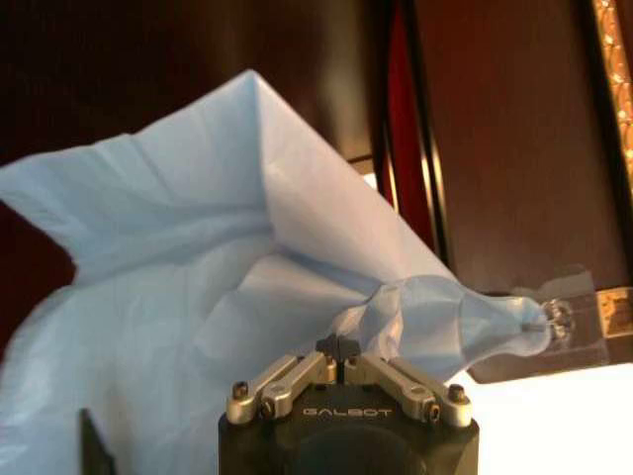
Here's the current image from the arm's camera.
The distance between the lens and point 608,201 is 250 mm.
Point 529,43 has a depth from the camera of 264 mm.
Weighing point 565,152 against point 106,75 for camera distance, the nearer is point 565,152.
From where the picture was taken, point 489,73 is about 267 mm away.
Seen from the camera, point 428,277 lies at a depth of 235 mm.
